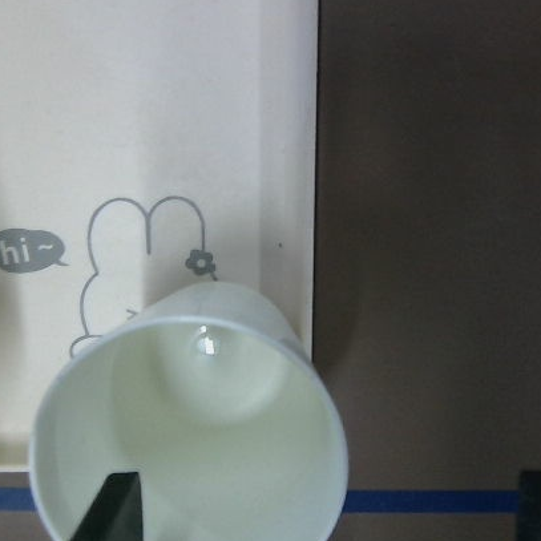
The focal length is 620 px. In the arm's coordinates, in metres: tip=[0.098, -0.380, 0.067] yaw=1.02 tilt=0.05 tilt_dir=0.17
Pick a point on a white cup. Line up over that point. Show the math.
White cup: at (202, 396)
Spot straight below the gripper: (335, 484)
Offset right in the picture ≈ -0.044 m
Offset up in the picture ≈ -0.003 m
Picture right, in the arm's axes = (cos(yaw), sin(yaw)) = (cos(1.02), sin(1.02)) = (0.523, 0.852)
Picture up, in the arm's axes = (-sin(yaw), cos(yaw)) = (-0.852, 0.523)
Move = offset right × picture right + offset up × picture up = -0.044 × (0.523, 0.852) + (-0.003) × (-0.852, 0.523) = (-0.020, -0.039) m
New position = tip + move = (0.098, -0.380) + (-0.020, -0.039) = (0.078, -0.419) m
Length of the move = √((-0.020)² + (-0.039)²) = 0.044 m
Lined up before the move (within 0.02 m)? 0.044 ≥ 0.02, so no
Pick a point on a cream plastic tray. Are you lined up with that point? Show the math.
Cream plastic tray: at (88, 113)
Spot straight below the gripper: (335, 484)
Offset right in the picture ≈ -0.077 m
Offset up in the picture ≈ 0.103 m
Picture right, in the arm's axes = (cos(yaw), sin(yaw)) = (cos(1.02), sin(1.02)) = (0.523, 0.852)
Picture up, in the arm's axes = (-sin(yaw), cos(yaw)) = (-0.852, 0.523)
Move = offset right × picture right + offset up × picture up = -0.077 × (0.523, 0.852) + 0.103 × (-0.852, 0.523) = (-0.128, -0.012) m
New position = tip + move = (0.098, -0.380) + (-0.128, -0.012) = (-0.030, -0.392) m
Length of the move = √((-0.128)² + (-0.012)²) = 0.129 m
Lined up (within 0.02 m)? 0.129 ≥ 0.02, so no
